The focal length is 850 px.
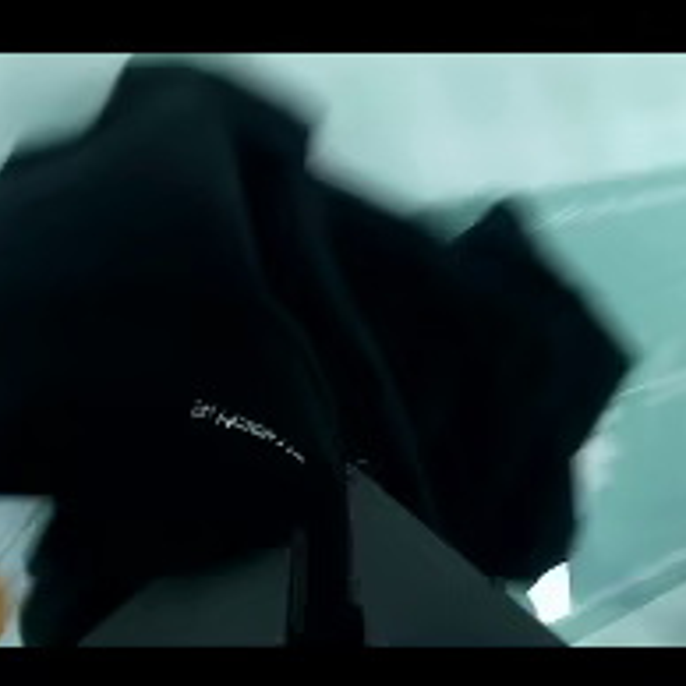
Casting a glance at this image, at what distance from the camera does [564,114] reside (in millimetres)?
517

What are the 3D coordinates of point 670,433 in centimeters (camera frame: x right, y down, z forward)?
(20.7, 5.7, 53.8)

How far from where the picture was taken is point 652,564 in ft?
1.699

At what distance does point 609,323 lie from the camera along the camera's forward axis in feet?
1.699

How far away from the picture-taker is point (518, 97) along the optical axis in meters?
0.498

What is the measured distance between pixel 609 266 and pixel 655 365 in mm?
71

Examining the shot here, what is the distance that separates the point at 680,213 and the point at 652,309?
0.071 meters

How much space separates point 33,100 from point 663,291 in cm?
39.4

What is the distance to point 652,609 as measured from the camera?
51.5 cm

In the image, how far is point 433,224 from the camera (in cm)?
44.4

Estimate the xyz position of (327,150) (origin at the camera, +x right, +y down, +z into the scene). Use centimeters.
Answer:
(-0.8, -9.4, 41.7)

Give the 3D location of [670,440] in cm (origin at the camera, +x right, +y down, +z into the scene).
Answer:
(20.7, 6.2, 53.8)

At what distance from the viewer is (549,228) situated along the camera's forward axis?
0.499m

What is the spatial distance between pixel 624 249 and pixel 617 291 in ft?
0.094

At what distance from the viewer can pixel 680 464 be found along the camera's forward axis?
21.30 inches

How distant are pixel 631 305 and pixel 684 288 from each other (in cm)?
5.5

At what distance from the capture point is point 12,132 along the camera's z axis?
340 millimetres

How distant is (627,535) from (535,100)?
0.869ft
